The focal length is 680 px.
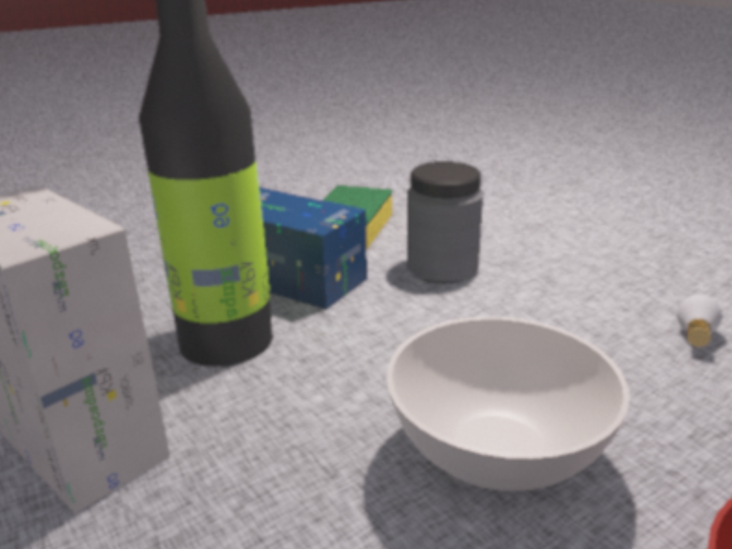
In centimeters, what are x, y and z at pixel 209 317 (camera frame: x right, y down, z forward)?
(-11.5, 3.1, 50.1)

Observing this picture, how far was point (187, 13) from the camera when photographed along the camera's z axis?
1.410 ft

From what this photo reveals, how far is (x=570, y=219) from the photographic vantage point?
2.530 feet

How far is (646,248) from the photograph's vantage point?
0.696m

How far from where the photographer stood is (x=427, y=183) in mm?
594

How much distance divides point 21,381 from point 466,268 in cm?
38.6

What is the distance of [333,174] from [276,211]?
1.078 ft

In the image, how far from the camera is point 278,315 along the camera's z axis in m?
0.591

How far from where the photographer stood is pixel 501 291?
62.1 cm

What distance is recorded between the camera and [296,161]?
98.5 cm

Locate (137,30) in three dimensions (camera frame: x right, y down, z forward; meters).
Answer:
(-0.785, -0.842, 2.358)

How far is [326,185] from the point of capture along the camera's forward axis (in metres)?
0.889
